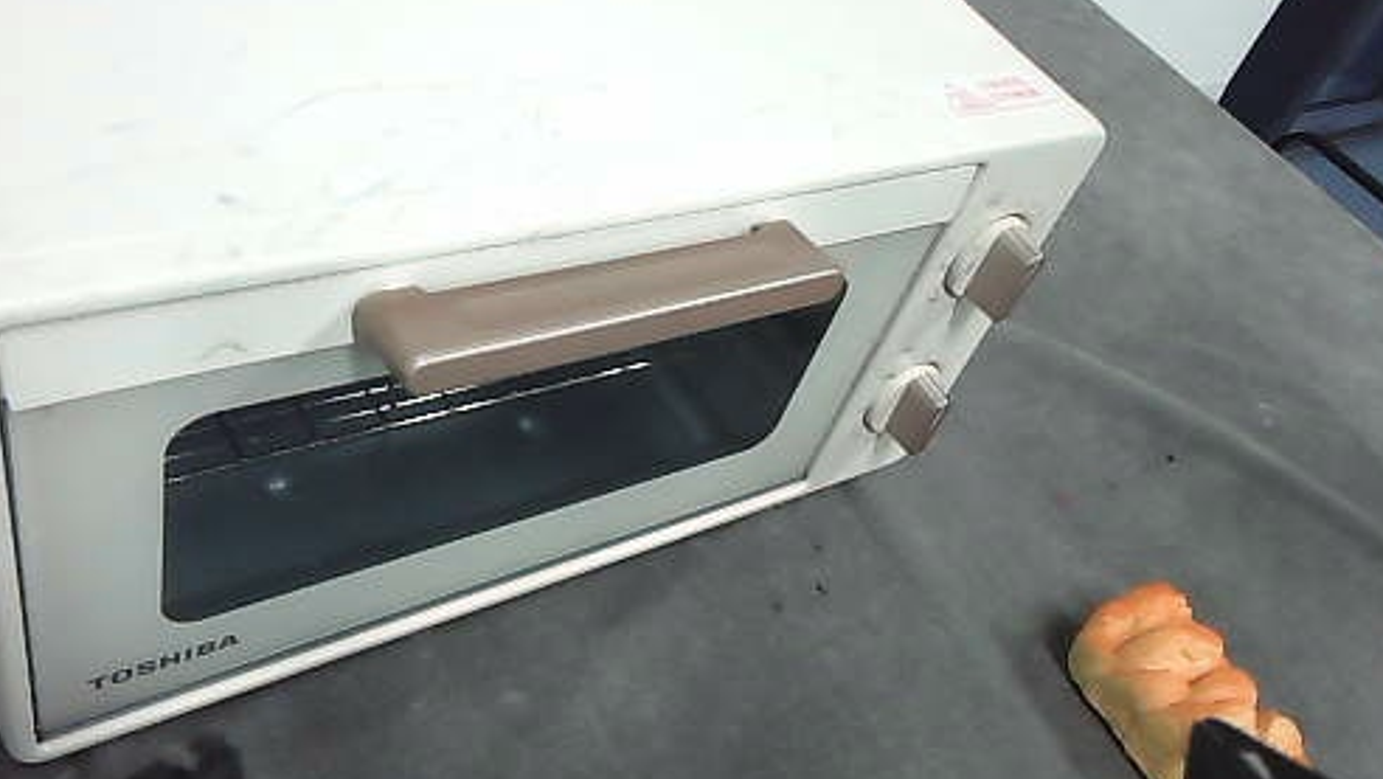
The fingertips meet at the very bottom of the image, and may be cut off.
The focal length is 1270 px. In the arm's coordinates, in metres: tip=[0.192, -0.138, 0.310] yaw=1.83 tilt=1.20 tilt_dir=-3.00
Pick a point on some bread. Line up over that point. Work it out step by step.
Bread: at (1170, 673)
Going straight down, the gripper lands: below the picture
Offset right in the picture ~ 0.250 m
Offset up in the picture ~ 0.242 m
Picture right, in the arm's axes = (cos(yaw), sin(yaw)) = (cos(1.83), sin(1.83)) = (-0.256, 0.967)
Picture up, in the arm's axes = (-sin(yaw), cos(yaw)) = (-0.967, -0.256)
Move = offset right * picture right + offset up * picture up = 0.250 * (-0.256, 0.967) + 0.242 * (-0.967, -0.256) = (-0.298, 0.180) m
Goal = tip + move = (0.192, -0.138) + (-0.298, 0.180) = (-0.106, 0.042) m
Length of the move = sqrt((-0.298)**2 + 0.180**2) = 0.348 m
Lined up already (within 0.02 m)? 0.348 >= 0.02, so no
